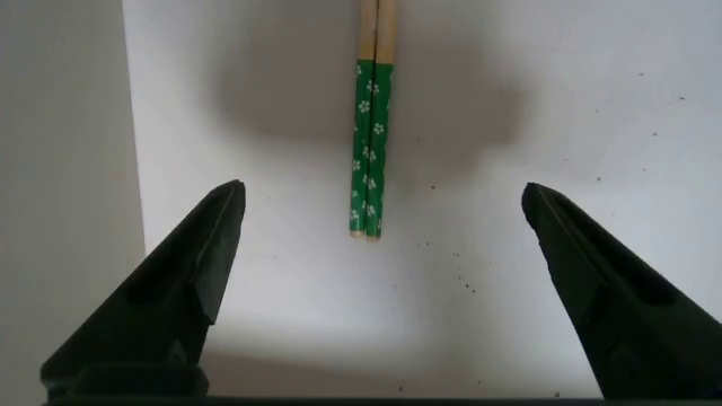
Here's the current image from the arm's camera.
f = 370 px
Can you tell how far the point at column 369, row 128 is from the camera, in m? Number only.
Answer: 0.152
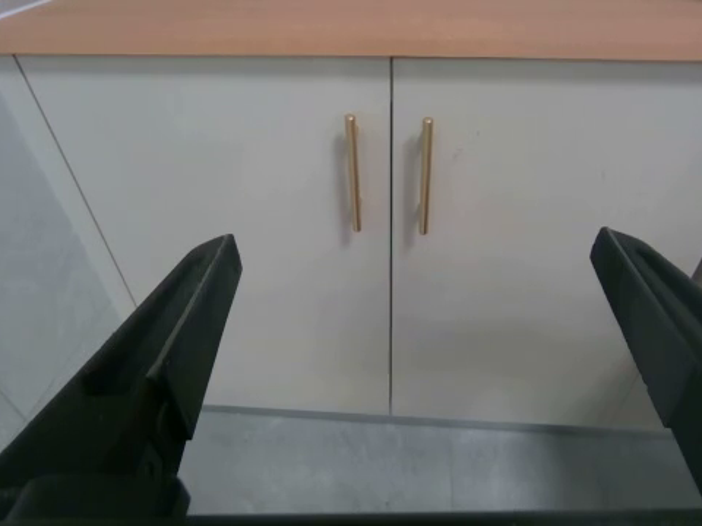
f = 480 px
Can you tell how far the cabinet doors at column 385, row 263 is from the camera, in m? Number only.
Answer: 0.627
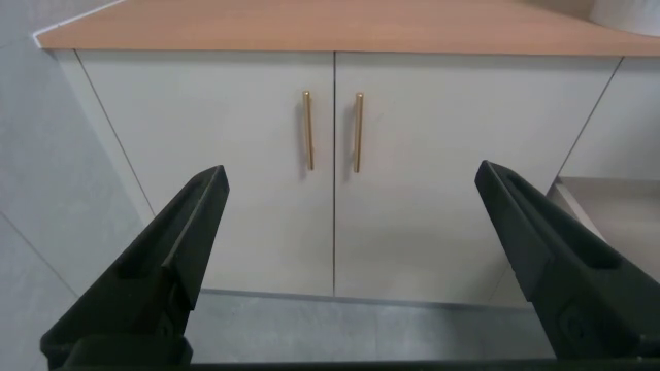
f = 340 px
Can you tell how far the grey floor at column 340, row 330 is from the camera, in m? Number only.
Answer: 0.917
